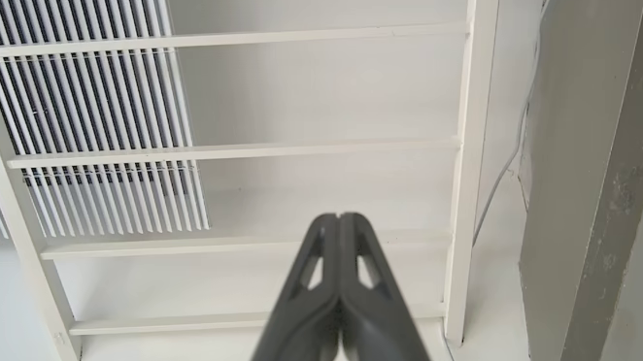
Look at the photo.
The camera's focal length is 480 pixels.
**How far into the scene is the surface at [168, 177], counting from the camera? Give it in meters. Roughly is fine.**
0.86

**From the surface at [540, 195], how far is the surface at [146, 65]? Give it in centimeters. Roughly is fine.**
70

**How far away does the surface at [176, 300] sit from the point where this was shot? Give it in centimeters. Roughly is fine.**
101

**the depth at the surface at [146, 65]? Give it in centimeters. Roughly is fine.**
77

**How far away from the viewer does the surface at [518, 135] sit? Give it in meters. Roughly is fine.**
0.91

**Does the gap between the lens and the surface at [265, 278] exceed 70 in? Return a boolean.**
False

